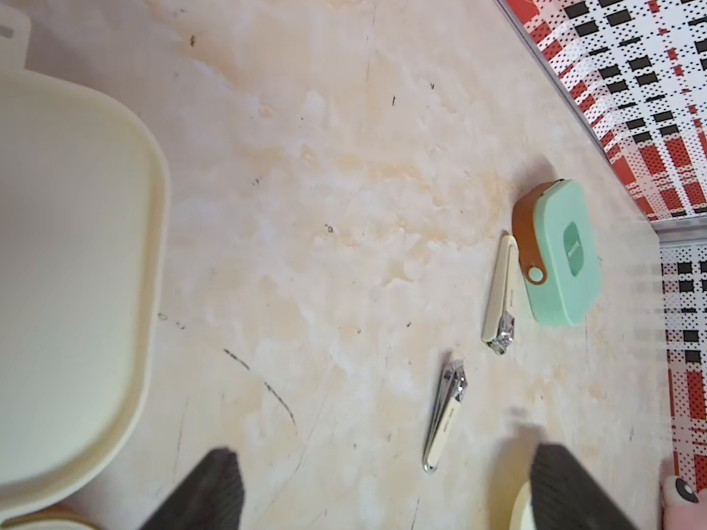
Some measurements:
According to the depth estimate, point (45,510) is 0.14 m from the camera.
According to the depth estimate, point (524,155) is 0.41 m from the camera.
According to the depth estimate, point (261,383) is 0.21 m from the camera.
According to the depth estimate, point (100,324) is 0.14 m from the camera.
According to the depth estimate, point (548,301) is 0.38 m from the camera.
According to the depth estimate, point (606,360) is 0.52 m from the camera.
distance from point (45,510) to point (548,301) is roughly 0.34 m
